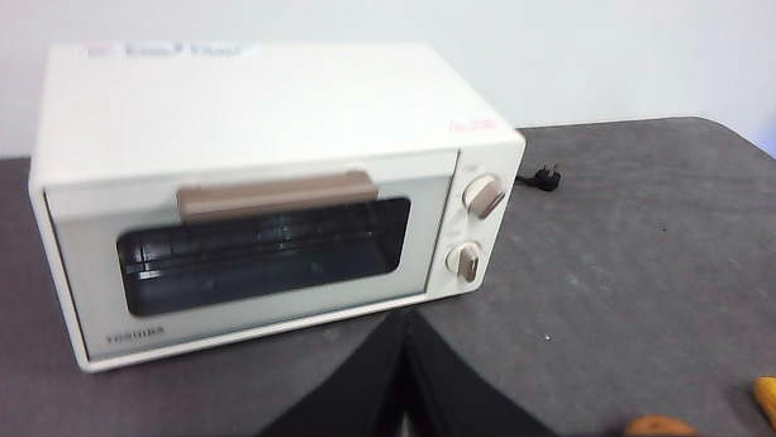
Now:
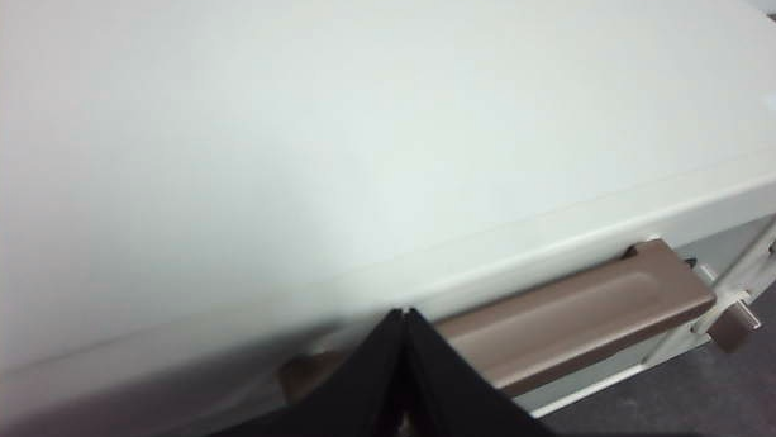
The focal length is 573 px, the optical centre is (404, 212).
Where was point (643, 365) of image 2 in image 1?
[426, 294]
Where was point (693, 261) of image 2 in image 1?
[408, 200]
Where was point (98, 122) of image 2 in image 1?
[118, 105]
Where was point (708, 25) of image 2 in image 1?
[436, 93]
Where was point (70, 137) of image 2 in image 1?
[105, 109]
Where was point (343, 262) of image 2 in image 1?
[209, 155]
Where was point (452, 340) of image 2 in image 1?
[251, 187]
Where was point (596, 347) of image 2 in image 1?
[312, 196]
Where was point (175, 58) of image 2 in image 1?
[156, 87]
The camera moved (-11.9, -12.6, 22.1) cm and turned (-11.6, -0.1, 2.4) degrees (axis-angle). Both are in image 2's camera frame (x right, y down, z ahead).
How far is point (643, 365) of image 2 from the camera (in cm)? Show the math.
Same point in image 1: (426, 294)
Lens distortion: small
Corrected for the turn = (426, 294) rotated by (11.6, 0.1, -2.4) degrees = (428, 176)
Disparity in x = 428 - 643 = -215 px
Pixels from centre = 428 - 404 = 24 px
Depth = (focal length · move right - pixels from centre · move ahead) / disparity = (573 · (-11.9) - 24 · 22.1) / (-215) = (-6818.7 - 530.4) / (-215) = -7349.1 / (-215) = 34.2 cm
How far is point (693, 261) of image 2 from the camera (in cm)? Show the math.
Same point in image 1: (408, 200)
Lens distortion: small
Corrected for the turn = (408, 200) rotated by (11.6, 0.1, -2.4) degrees = (406, 82)
Disparity in x = 406 - 693 = -287 px
Pixels from centre = 406 - 404 = 2 px
Depth = (focal length · move right - pixels from centre · move ahead) / disparity = (573 · (-11.9) - 2 · 22.1) / (-287) = (-6818.7 - 44.2) / (-287) = -6862.9 / (-287) = 23.9 cm
